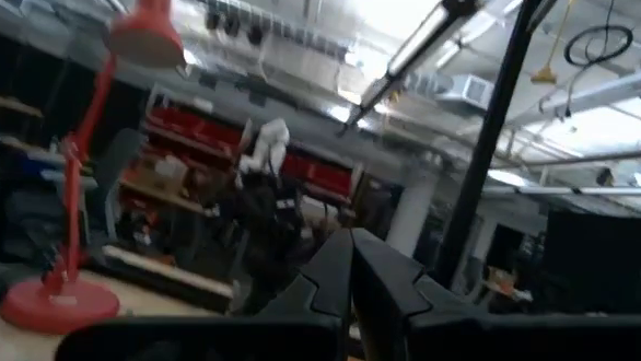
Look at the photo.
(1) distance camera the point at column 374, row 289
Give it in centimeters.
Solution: 7.7 centimeters
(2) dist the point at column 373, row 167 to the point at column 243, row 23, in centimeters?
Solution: 239.5 centimeters
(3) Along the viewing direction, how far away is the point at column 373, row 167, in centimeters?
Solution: 483.1 centimeters
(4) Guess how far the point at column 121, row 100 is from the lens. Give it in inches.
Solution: 167.8 inches
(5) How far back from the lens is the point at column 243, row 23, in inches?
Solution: 153.7 inches
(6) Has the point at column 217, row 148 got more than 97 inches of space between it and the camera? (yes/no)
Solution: yes
